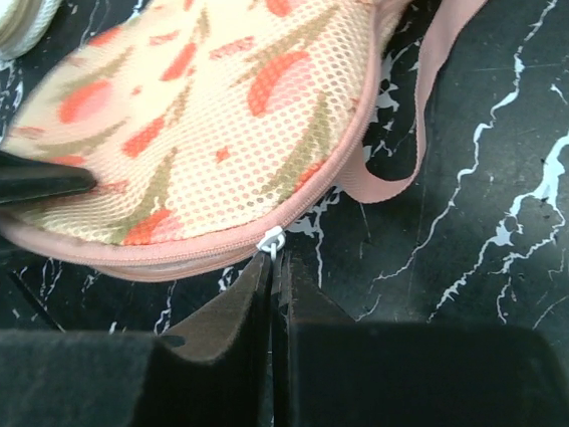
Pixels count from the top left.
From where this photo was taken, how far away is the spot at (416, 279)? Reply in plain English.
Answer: About 226 millimetres.
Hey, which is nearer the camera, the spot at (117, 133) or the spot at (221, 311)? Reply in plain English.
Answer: The spot at (221, 311), I think.
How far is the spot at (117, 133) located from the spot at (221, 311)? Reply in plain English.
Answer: Approximately 122 millimetres.
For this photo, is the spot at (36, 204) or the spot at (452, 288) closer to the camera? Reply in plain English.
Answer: The spot at (36, 204) is nearer the lens.
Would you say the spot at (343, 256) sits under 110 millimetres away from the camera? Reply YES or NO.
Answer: NO
